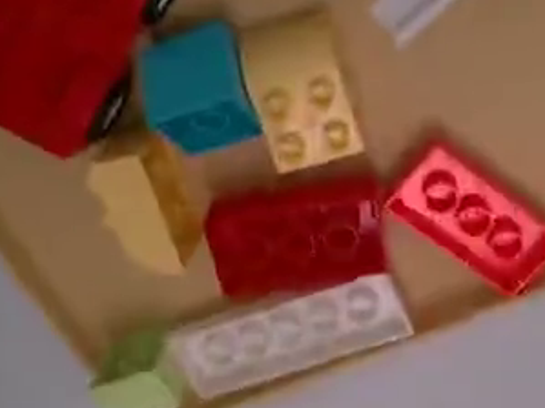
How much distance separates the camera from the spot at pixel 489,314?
29.3 cm
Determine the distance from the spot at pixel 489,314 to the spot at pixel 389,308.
4.7 cm
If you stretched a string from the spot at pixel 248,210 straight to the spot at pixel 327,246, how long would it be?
3.1 cm
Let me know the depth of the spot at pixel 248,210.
26.1 cm
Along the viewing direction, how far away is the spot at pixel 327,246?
25.9 cm
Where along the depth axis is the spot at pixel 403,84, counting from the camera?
25.3 cm
